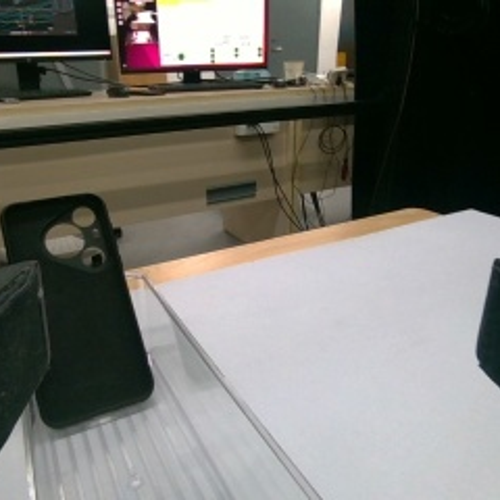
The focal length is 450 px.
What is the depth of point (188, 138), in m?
1.572
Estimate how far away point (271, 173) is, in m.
1.770
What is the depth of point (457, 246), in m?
0.570
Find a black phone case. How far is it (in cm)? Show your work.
Pixel: (101, 380)
Edges: (47, 200), (100, 413)
Apparent size = √((100 - 47)² + (413 - 200)²) = 219 px
Real size ≈ 16.4 cm
Depth = focal length × real size / apparent size = 450 × 16.4 / 219 = 33.7 cm
